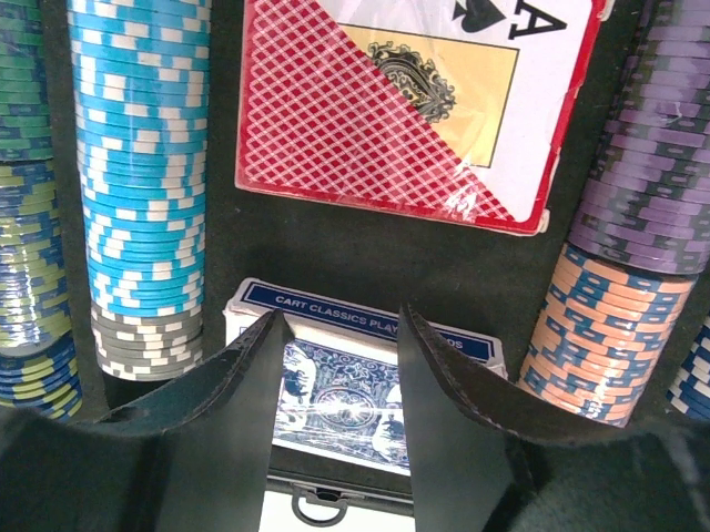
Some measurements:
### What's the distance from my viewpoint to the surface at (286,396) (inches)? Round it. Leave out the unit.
7

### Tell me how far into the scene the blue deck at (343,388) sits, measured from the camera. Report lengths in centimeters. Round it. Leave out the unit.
16

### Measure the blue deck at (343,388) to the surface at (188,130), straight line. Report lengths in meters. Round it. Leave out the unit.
0.10

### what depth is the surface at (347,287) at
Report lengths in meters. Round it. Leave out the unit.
0.16

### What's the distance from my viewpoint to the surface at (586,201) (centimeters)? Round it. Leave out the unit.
14

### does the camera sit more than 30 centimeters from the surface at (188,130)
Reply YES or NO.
NO

